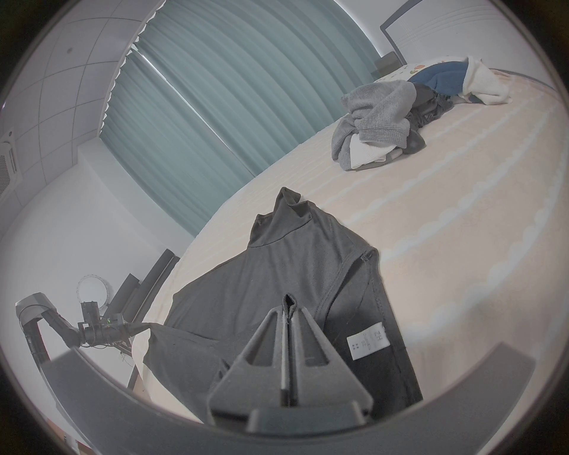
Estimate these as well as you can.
Of the spot at pixel (316, 214) and the spot at pixel (174, 207), the one nearer the lens is the spot at pixel (316, 214).
The actual distance between the spot at pixel (204, 101) and the spot at pixel (174, 207) is close to 61.3 inches.
A straight line from the spot at pixel (166, 224) to the spot at pixel (348, 360) would be 106.6 inches long.
The spot at pixel (407, 307) appears at a camera distance of 3.7 inches.
